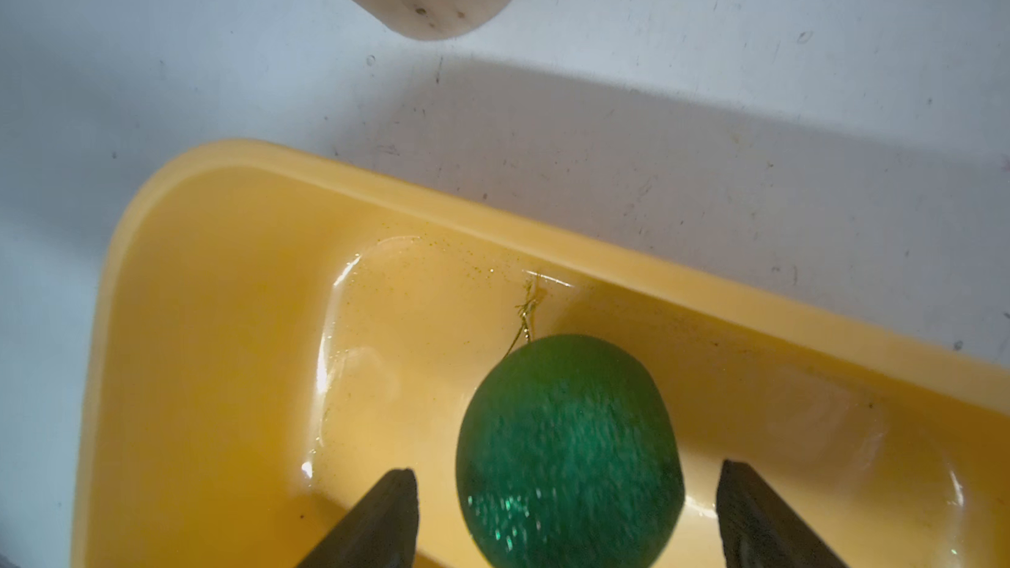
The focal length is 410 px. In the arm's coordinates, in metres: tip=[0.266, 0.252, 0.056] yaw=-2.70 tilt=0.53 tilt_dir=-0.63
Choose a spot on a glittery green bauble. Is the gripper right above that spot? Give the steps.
Glittery green bauble: pixel (526, 497)
Spot straight below the gripper: (550, 490)
Gap right in the image ≈ -0.004 m
Gap up in the image ≈ 0.001 m
Image right, in the arm's axes = (cos(yaw), sin(yaw)) = (cos(-2.70), sin(-2.70)) = (-0.904, -0.427)
Image up, in the arm's axes = (-sin(yaw), cos(yaw)) = (0.427, -0.904)
Move = gap right · image right + gap up · image up = -0.004 · (-0.904, -0.427) + 0.001 · (0.427, -0.904) = (0.004, 0.001) m
New position = tip + move = (0.266, 0.252) + (0.004, 0.001) = (0.270, 0.253) m
Length of the move = √(0.004² + 0.001²) = 0.004 m
Lined up (within 0.02 m)? 0.004 < 0.02, so yes
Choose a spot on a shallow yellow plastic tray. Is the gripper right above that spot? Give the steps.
Shallow yellow plastic tray: pixel (313, 293)
Spot straight below the gripper: (550, 490)
Gap right in the image ≈ -0.100 m
Gap up in the image ≈ 0.035 m
Image right, in the arm's axes = (cos(yaw), sin(yaw)) = (cos(-2.70), sin(-2.70)) = (-0.904, -0.427)
Image up, in the arm's axes = (-sin(yaw), cos(yaw)) = (0.427, -0.904)
Move = gap right · image right + gap up · image up = -0.100 · (-0.904, -0.427) + 0.035 · (0.427, -0.904) = (0.105, 0.011) m
New position = tip + move = (0.266, 0.252) + (0.105, 0.011) = (0.371, 0.263) m
Length of the move = √(0.105² + 0.011²) = 0.106 m
Lined up (within 0.02 m)? 0.106 ≥ 0.02, so no
